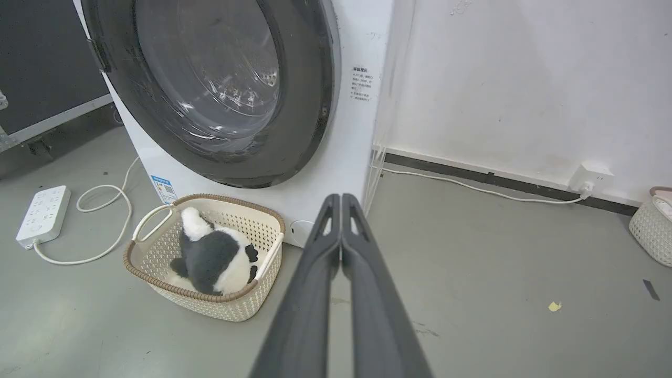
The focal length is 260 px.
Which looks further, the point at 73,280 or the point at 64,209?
the point at 64,209

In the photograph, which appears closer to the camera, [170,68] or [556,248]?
[170,68]

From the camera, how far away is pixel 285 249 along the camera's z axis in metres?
0.701

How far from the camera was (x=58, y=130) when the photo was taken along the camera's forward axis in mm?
1195

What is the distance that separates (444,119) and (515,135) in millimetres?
234

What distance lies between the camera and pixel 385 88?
421 millimetres

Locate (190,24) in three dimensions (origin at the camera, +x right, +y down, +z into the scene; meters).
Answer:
(-0.257, -0.289, 0.449)

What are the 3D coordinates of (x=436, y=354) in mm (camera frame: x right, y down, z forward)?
(212, 353, 527)

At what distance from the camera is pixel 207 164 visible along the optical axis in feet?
1.757

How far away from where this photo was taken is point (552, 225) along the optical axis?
0.817m

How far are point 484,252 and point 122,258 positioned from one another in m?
1.001

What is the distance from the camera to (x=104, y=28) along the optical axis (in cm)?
44.6

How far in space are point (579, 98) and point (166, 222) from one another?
117.9 centimetres

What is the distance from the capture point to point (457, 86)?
814mm

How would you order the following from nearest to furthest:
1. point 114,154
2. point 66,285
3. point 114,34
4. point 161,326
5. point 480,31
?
point 114,34 → point 161,326 → point 66,285 → point 480,31 → point 114,154

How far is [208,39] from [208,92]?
10.9cm

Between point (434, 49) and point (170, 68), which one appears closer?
point (170, 68)

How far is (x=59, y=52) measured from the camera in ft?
2.978

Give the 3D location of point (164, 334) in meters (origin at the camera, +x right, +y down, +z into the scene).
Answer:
(-0.363, 0.317, 0.532)

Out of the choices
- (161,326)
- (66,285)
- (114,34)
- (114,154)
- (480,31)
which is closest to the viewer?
(114,34)

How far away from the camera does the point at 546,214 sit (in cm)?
85.7

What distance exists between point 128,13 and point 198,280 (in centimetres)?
51.9

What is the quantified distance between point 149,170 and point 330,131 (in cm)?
56.8
